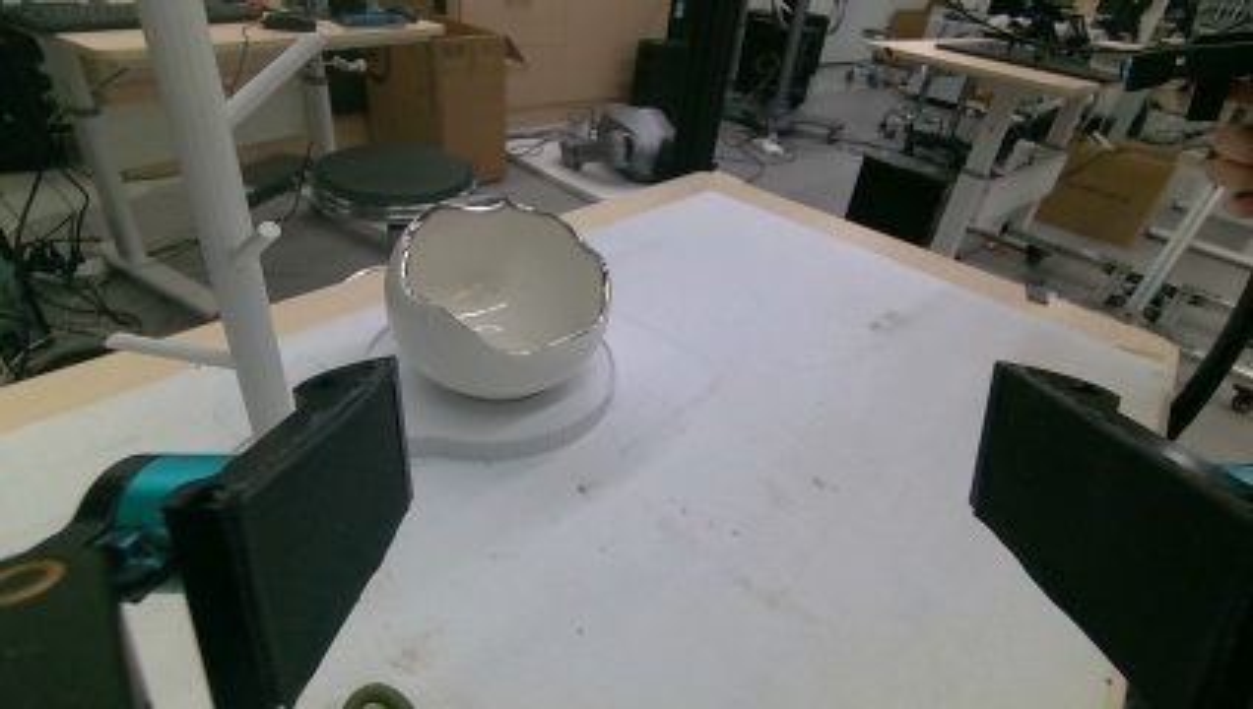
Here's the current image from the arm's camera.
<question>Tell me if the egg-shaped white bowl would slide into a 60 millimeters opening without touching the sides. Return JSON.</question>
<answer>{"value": false}</answer>
